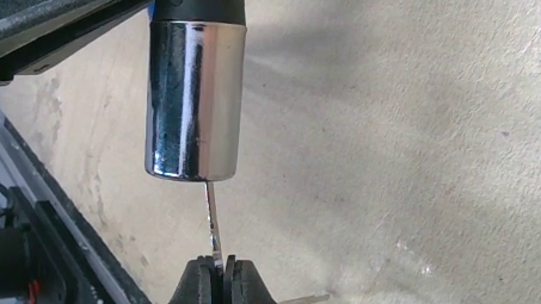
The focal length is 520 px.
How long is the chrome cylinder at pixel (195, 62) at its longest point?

0.038 meters

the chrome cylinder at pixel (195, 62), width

0.023 meters

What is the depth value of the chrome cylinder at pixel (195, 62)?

0.123 meters

